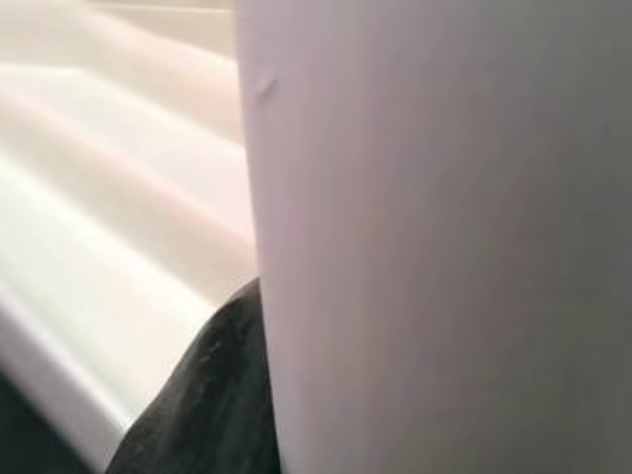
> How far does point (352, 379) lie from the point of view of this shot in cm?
approximately 5.4 cm
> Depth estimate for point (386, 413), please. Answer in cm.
approximately 5.3 cm
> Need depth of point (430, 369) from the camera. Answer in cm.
approximately 5.2 cm
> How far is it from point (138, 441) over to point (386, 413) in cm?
approximately 2.3 cm
